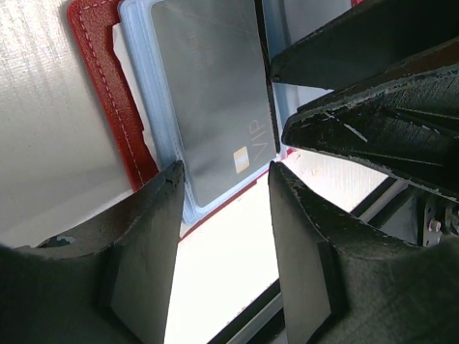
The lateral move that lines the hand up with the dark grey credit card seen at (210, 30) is 0.5 cm left.
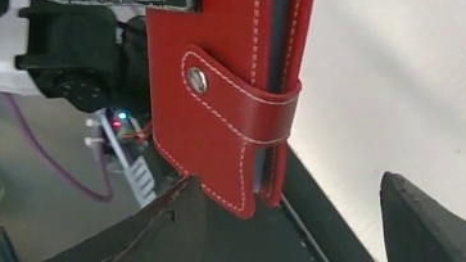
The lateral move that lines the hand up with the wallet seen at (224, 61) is 2.3 cm left.
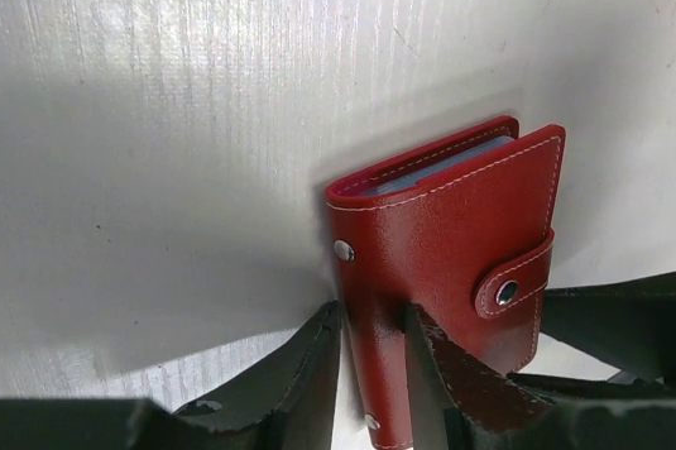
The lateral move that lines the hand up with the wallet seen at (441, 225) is 2.0 cm right.
